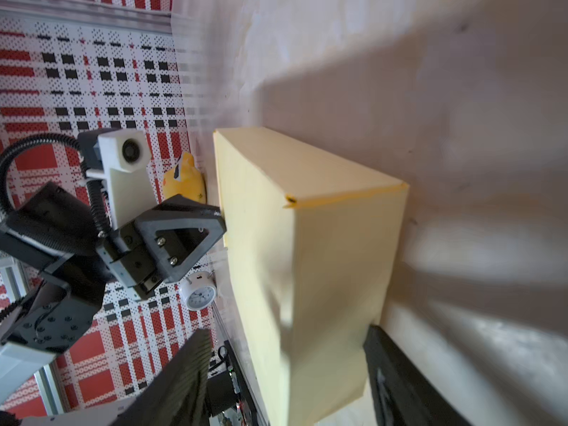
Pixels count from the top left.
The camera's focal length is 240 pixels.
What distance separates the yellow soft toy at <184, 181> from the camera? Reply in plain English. The yellow soft toy at <184, 181> lies at roughly 0.465 m from the camera.
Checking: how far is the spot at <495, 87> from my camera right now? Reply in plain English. The spot at <495, 87> sits 0.062 m from the camera.
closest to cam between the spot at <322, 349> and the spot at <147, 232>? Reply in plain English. Of the spot at <322, 349> and the spot at <147, 232>, the one in front from the camera's view is the spot at <322, 349>.
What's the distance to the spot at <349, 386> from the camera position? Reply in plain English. The distance between the lens and the spot at <349, 386> is 0.108 m.
